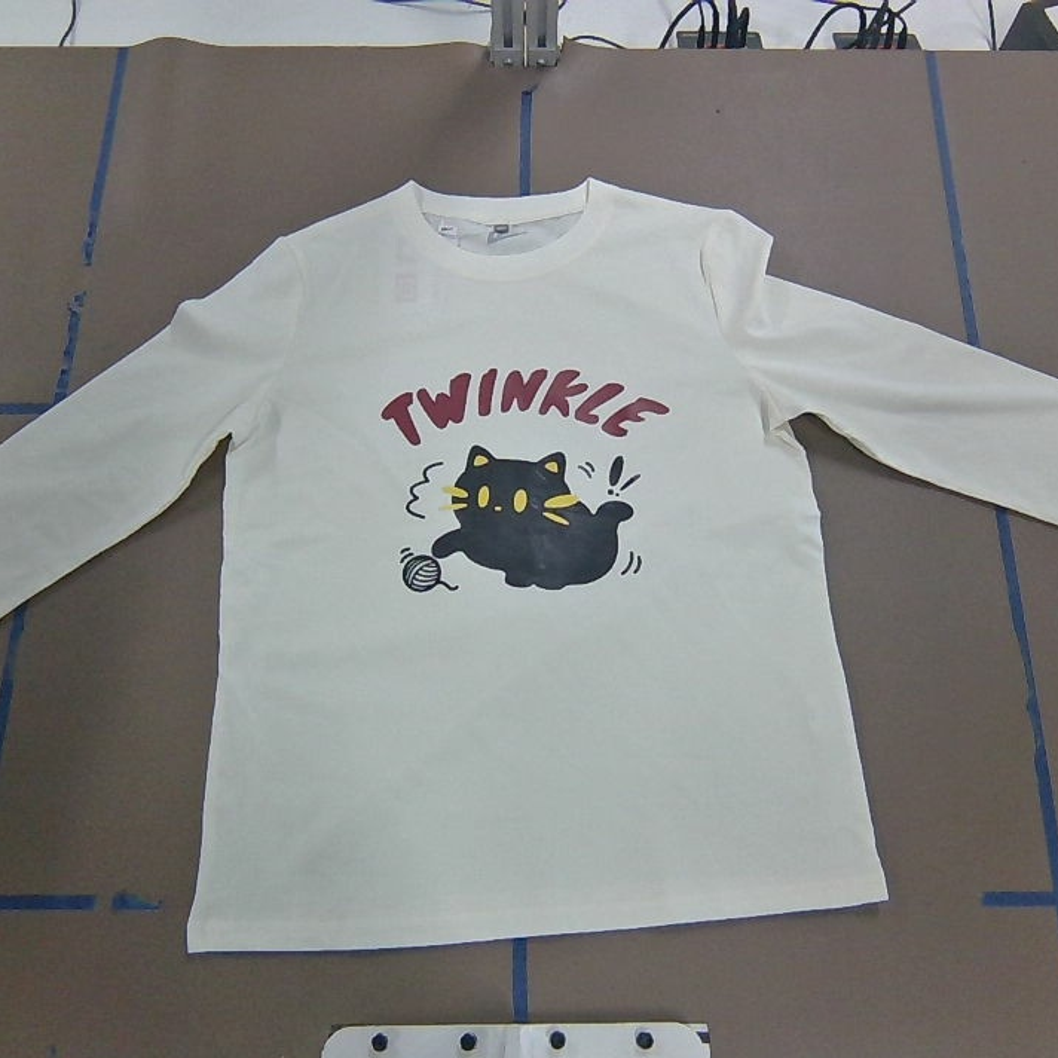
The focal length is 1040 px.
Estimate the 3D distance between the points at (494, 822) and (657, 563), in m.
0.241
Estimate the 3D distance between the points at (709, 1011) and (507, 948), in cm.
14.9
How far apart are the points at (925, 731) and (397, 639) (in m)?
0.417
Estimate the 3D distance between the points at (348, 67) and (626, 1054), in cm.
91.4
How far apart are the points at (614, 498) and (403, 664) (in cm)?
22.0
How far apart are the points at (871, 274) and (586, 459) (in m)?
0.325
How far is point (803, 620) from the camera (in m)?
0.831
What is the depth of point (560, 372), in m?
0.909
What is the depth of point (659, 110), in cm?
102.2
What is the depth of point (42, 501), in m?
0.859
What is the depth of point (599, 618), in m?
0.826
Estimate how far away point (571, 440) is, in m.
0.890
